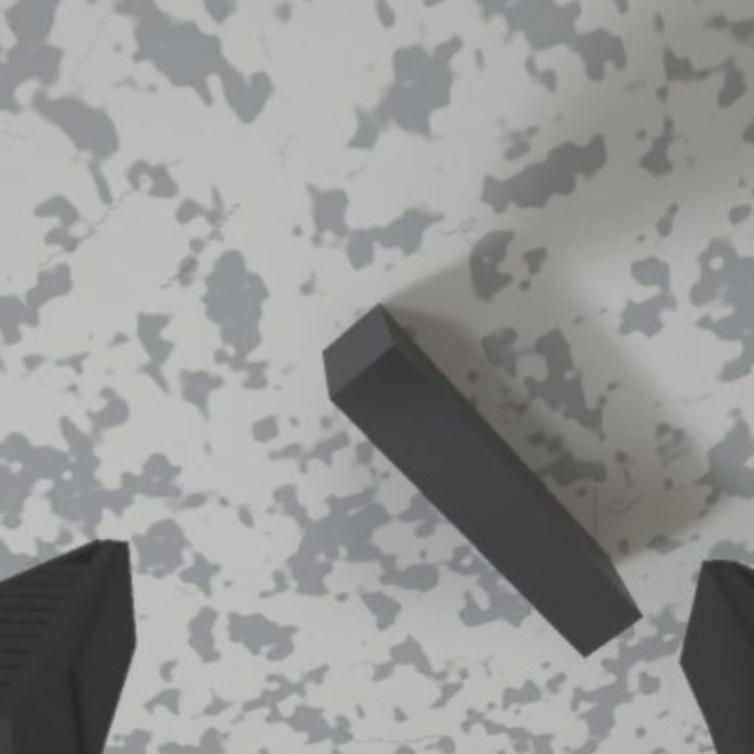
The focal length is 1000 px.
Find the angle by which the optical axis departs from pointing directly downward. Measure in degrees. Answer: 22
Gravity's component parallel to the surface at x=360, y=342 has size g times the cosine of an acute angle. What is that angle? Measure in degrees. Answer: 0
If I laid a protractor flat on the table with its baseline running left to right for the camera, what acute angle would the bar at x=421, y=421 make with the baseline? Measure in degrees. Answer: 49
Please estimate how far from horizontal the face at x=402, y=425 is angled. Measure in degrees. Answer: 0
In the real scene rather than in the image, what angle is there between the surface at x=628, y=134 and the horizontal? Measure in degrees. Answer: 0
